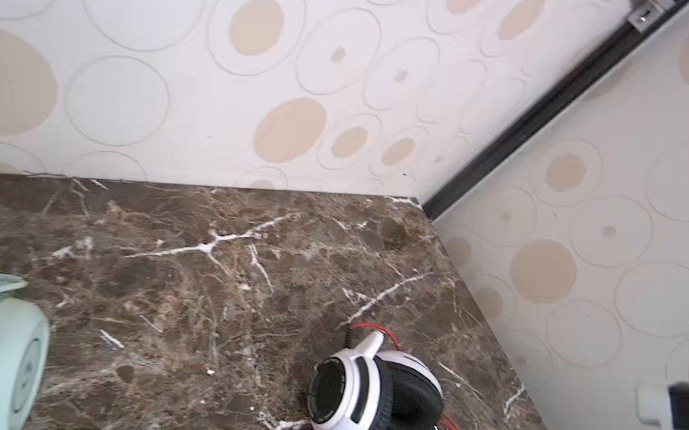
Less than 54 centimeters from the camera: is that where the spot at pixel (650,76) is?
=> no
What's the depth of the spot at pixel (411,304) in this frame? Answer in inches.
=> 26.3
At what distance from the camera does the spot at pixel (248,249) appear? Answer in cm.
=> 52.8
